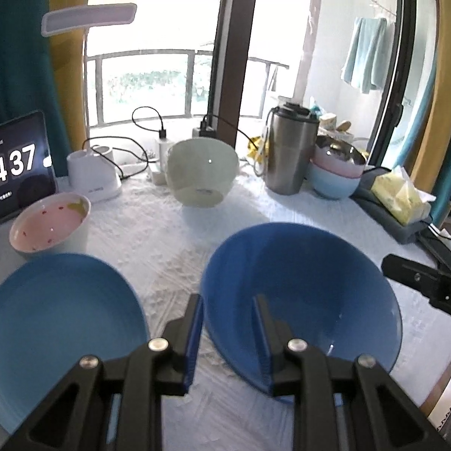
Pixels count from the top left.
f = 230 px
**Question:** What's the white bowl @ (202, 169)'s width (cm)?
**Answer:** ~10.1 centimeters.

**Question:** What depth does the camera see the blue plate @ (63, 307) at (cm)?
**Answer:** ~19.1 centimeters.

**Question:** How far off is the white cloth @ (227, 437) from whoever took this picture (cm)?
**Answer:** ~14.0 centimeters.

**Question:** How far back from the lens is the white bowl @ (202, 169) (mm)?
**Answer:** ~306 millimeters.

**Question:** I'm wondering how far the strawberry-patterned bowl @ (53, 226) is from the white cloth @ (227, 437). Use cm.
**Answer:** ~33.0 centimeters.

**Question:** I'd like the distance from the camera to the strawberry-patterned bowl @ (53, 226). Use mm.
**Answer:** ~263 millimeters.

